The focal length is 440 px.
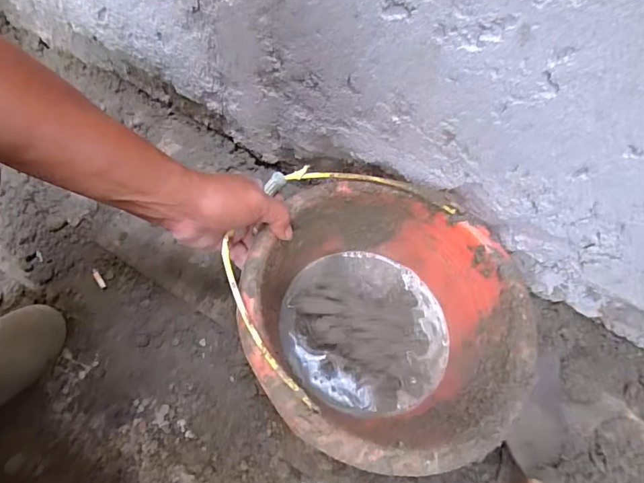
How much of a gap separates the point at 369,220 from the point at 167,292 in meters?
0.32

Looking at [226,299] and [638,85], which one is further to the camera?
[226,299]

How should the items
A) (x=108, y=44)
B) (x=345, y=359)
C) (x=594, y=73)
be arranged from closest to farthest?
(x=594, y=73) → (x=345, y=359) → (x=108, y=44)

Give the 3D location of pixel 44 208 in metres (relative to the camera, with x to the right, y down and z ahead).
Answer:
(-0.456, -0.054, 0.692)

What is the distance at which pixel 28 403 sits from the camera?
59.0 cm

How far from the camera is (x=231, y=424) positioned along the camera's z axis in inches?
22.84

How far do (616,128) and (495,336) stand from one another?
0.23m

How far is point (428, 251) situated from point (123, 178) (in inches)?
13.76

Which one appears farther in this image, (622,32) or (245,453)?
(245,453)

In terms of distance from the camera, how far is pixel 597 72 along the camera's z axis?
33.8 cm

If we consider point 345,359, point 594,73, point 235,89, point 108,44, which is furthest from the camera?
point 108,44

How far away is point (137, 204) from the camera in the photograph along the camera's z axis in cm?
37.9

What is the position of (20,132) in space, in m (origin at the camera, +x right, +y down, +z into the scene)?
(-0.219, -0.079, 0.303)

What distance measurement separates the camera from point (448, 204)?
0.48 meters

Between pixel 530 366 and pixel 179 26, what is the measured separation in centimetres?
57.1

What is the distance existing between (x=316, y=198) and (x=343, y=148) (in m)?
0.14

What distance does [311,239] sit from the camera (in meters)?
0.53

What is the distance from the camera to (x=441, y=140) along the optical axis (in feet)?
1.56

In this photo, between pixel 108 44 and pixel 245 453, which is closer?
pixel 245 453

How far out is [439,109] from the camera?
17.42 inches

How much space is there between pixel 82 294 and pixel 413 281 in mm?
488

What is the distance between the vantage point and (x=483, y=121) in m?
0.43

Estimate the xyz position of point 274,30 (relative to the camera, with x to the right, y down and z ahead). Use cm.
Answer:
(-5.2, -23.1, 47.0)
